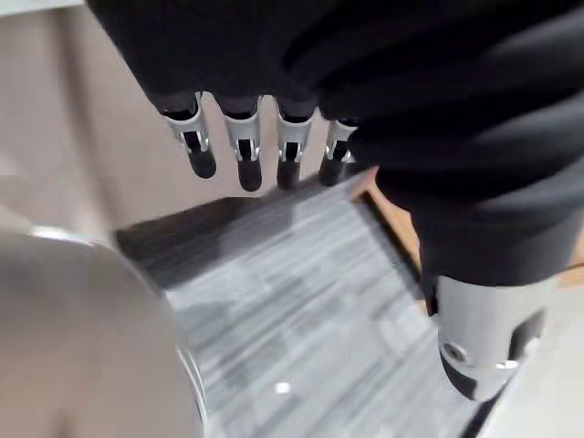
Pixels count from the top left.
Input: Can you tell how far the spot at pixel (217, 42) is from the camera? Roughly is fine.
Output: about 7 cm
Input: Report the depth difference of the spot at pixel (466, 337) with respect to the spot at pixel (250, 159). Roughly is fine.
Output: about -9 cm
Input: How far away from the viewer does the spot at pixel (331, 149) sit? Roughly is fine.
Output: about 15 cm
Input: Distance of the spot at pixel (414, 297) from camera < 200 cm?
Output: yes
